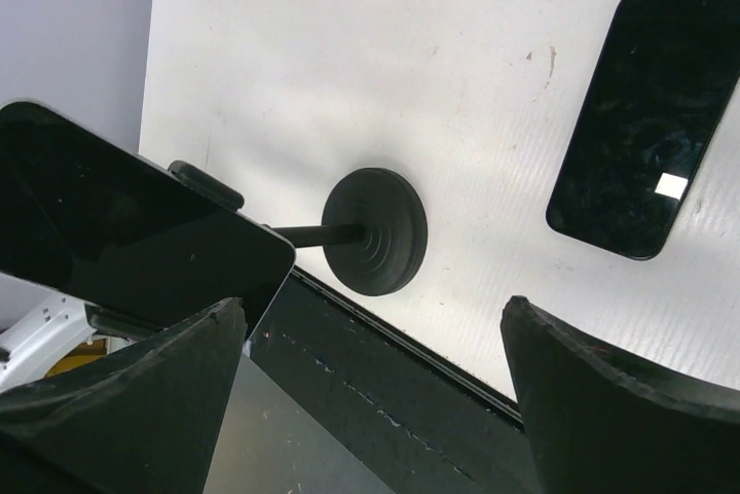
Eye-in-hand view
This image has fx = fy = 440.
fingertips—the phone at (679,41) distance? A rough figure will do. 237 mm
